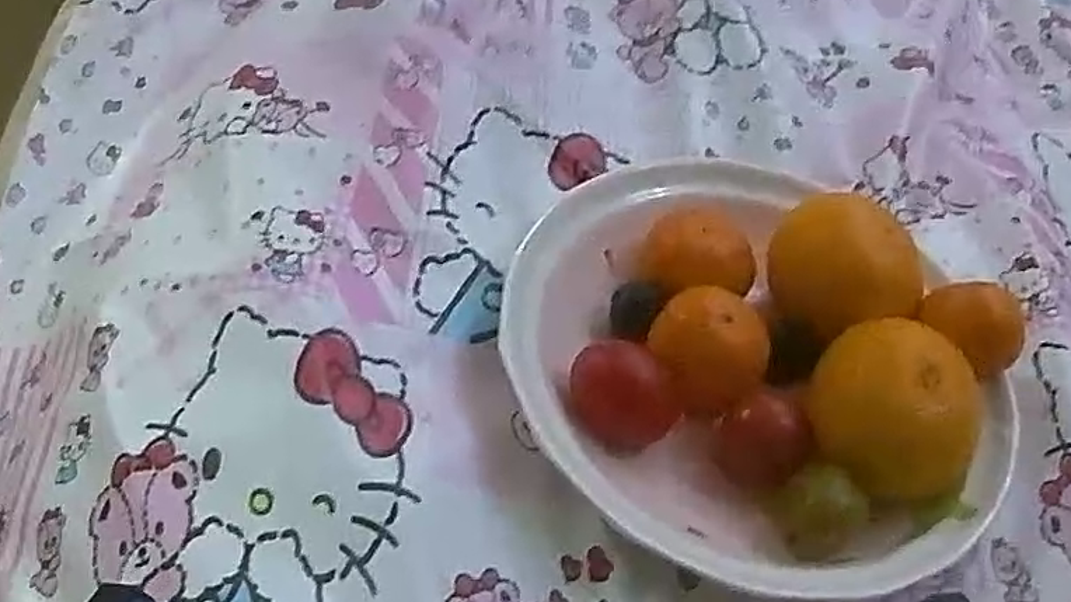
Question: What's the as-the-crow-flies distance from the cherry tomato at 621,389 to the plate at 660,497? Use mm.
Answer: 38 mm.

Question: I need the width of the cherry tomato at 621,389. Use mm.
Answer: 33 mm.

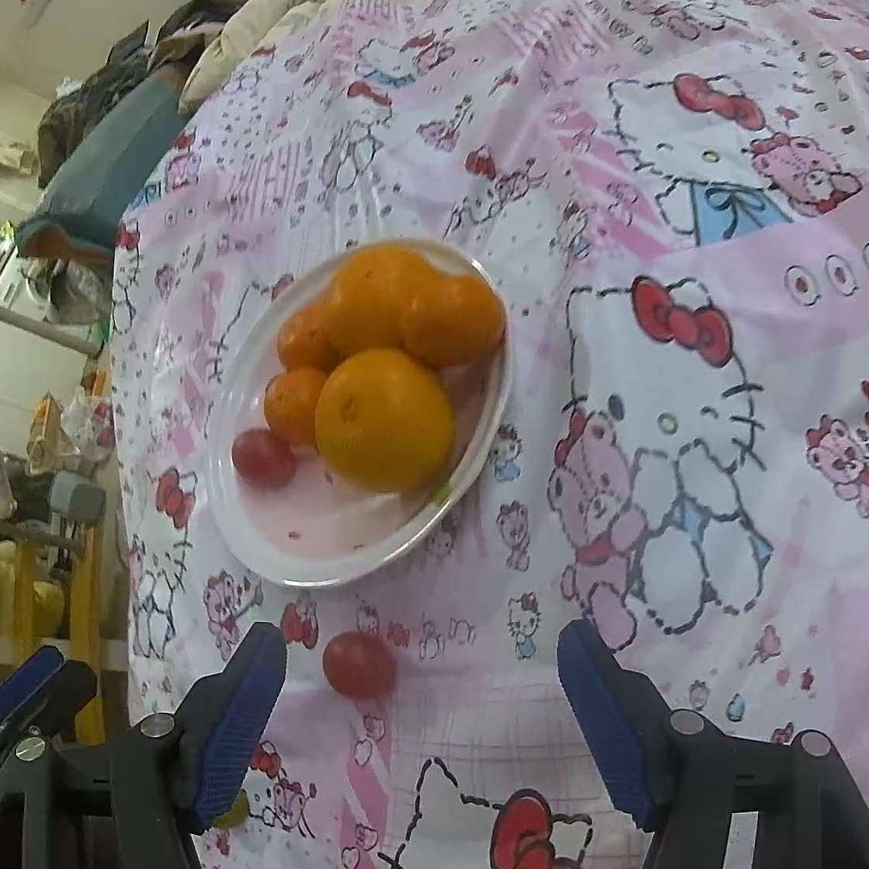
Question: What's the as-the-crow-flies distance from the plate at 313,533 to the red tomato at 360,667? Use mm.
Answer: 78 mm.

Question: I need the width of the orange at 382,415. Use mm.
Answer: 57 mm.

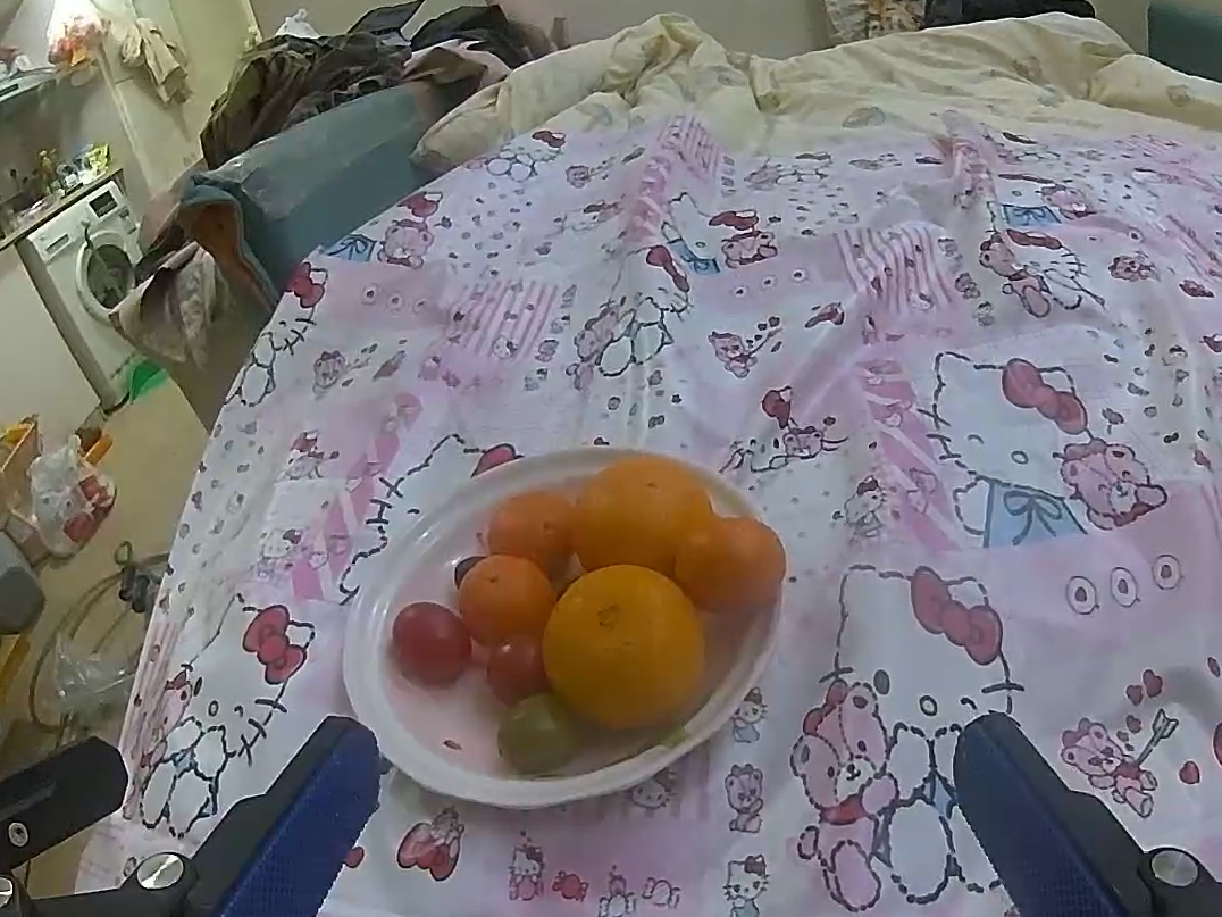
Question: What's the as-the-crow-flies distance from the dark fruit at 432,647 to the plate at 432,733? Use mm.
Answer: 39 mm.

